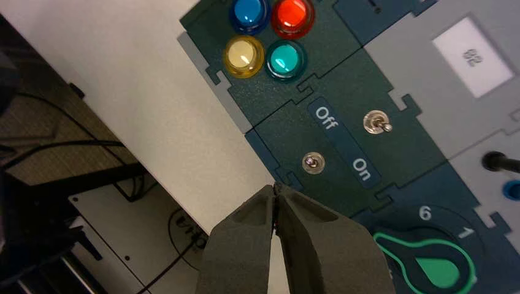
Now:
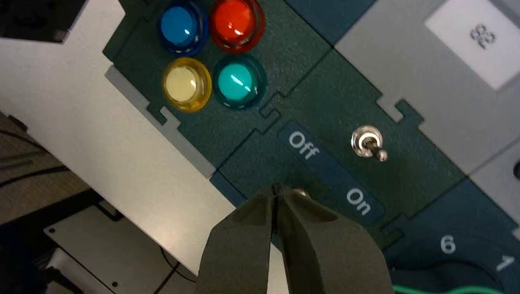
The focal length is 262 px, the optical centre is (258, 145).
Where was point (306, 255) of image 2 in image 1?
on the gripper
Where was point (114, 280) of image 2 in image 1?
[127, 254]
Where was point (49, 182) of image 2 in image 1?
[52, 167]
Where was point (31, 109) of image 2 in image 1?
[93, 79]
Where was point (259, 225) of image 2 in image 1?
on the gripper
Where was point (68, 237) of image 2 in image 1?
[88, 208]
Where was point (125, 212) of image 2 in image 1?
[162, 181]
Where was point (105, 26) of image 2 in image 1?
out of view
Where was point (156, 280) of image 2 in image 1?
[163, 262]
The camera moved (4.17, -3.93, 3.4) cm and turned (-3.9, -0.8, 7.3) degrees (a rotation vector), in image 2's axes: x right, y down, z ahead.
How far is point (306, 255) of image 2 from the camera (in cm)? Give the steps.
Match in image 1: it moves with the camera, so can't triangulate
Depth ≈ 8.2 cm
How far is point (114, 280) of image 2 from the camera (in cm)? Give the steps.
Match in image 1: (127, 254)
Lens distortion: small
Corrected for the turn = (127, 254) rotated by (3.9, 0.8, -7.3) degrees = (148, 248)
Parallax in x = 148 - 114 = 34 px
Pixels from centre = 148 - 258 = -110 px
Depth = (focal length × move right - pixels from centre × move ahead) / parallax = (262 × 4.17 - (-110) × 3.4) / 34 = (1092.54 - (-374)) / 34 = 1466.54 / 34 = 43.1 cm
